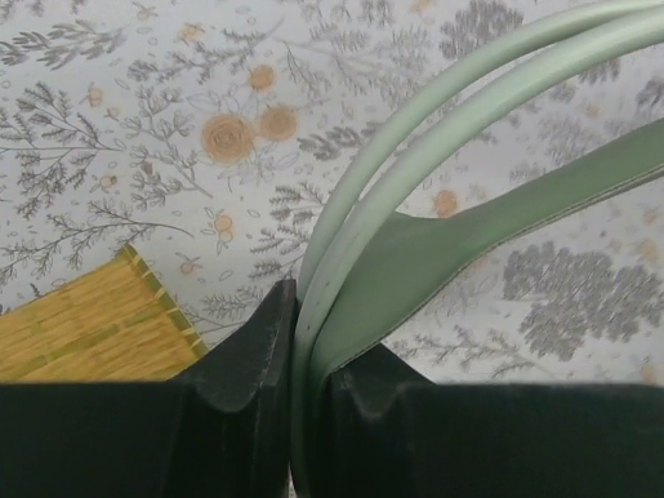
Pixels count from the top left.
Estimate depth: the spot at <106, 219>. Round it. 37 cm
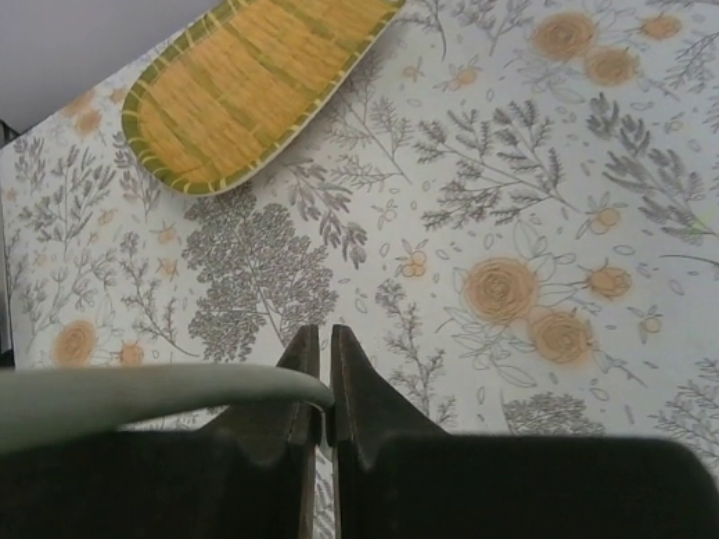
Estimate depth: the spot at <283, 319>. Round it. 34 cm
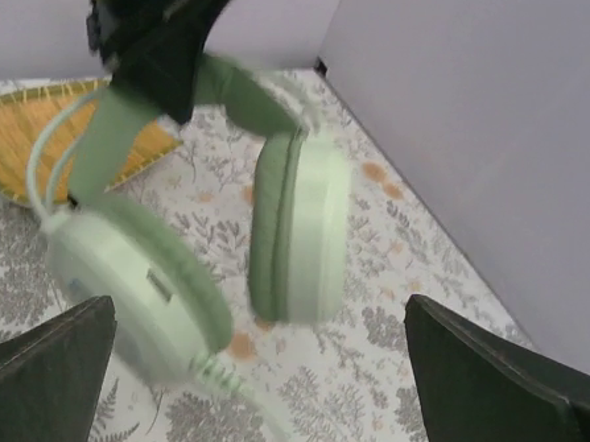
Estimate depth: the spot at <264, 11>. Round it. 79 cm
